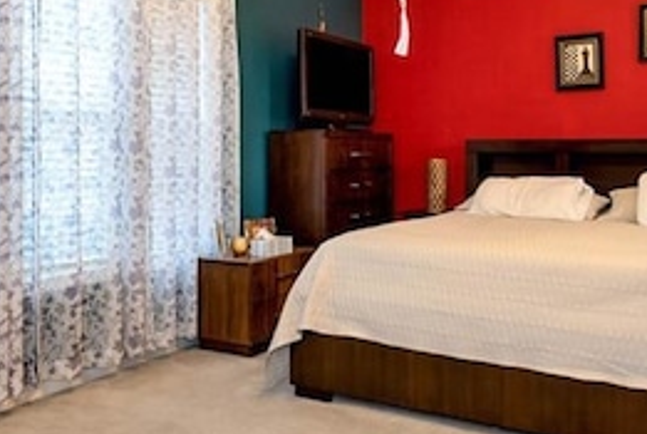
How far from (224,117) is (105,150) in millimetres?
850

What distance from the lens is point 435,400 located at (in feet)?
9.80

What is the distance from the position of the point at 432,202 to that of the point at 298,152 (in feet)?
3.84

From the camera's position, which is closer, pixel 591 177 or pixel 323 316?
pixel 323 316

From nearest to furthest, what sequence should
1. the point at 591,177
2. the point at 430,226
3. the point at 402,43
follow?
the point at 402,43 < the point at 430,226 < the point at 591,177

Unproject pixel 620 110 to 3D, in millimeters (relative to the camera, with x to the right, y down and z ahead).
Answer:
(2028, -725, 4612)

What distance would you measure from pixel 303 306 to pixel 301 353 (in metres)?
0.22

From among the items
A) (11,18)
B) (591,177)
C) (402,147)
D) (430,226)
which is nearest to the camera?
(11,18)

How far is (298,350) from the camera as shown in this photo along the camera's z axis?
3.32 meters

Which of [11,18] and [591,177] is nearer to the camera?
[11,18]

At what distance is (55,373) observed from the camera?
3437 millimetres

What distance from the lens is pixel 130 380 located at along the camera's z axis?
3.64m

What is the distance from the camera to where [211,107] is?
163 inches

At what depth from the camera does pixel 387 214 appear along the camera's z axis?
5222 millimetres

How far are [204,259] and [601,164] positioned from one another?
263 centimetres

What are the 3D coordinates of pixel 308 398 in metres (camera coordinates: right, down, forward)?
(-0.05, 0.80, 3.33)

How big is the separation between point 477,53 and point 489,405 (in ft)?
9.96

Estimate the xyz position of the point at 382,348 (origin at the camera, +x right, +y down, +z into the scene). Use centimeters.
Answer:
(27, 55, 309)

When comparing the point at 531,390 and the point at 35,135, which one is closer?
the point at 531,390

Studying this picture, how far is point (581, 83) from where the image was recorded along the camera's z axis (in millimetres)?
4694

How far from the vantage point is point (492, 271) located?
9.22ft

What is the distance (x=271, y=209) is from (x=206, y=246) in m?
0.67

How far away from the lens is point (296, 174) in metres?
4.60
